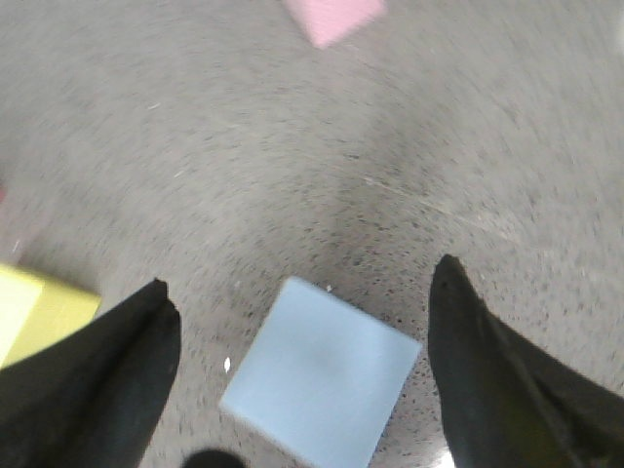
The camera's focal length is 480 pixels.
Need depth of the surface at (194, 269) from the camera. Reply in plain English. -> The surface at (194, 269) sits 331 mm from the camera.
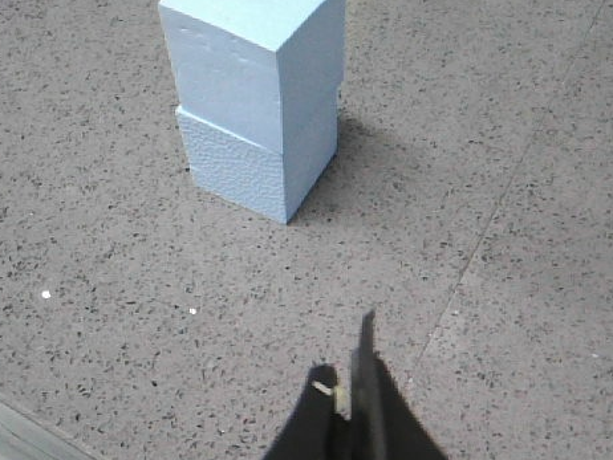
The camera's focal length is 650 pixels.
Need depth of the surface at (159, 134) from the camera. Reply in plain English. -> The surface at (159, 134) sits 395 mm from the camera.
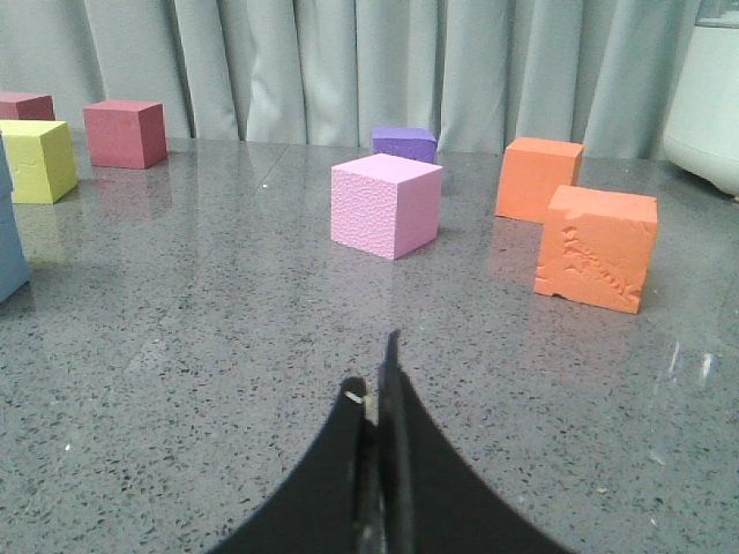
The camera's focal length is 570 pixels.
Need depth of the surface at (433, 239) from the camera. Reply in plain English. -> The surface at (433, 239) sits 457 mm from the camera.
